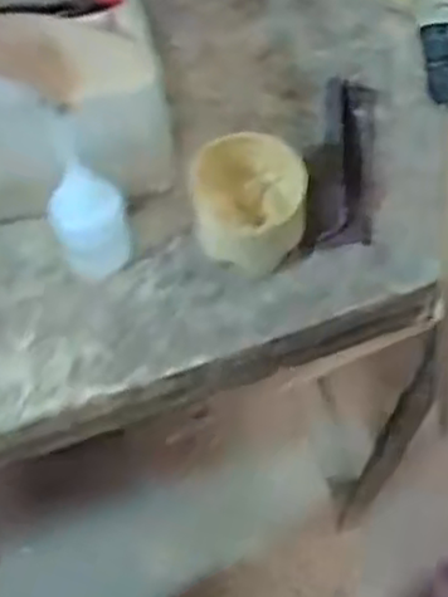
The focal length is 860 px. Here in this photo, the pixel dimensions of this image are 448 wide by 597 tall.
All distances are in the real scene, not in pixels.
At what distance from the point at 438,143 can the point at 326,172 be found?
7.5cm

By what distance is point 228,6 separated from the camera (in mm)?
549

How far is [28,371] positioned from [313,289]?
0.490ft

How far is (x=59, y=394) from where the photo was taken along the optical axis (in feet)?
1.416

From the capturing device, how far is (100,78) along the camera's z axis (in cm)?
47.4

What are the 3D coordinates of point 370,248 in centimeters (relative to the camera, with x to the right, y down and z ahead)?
(8.0, -2.7, 46.2)

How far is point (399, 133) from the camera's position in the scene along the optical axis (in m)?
0.495

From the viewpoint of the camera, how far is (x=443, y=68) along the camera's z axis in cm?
44.7

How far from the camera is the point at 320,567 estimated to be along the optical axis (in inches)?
45.68

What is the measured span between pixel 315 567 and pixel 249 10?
2.719ft

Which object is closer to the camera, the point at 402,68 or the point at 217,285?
the point at 217,285

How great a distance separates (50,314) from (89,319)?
0.020 metres

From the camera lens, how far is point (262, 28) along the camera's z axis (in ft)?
1.779

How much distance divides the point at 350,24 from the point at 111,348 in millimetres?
258

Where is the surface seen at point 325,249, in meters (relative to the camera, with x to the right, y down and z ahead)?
(0.055, -0.027, 0.462)

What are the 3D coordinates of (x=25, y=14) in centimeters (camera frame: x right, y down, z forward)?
(-10.4, -15.1, 47.5)

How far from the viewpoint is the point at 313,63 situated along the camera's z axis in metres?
0.526

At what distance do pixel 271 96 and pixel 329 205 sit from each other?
0.089 metres

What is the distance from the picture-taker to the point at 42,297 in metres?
0.455
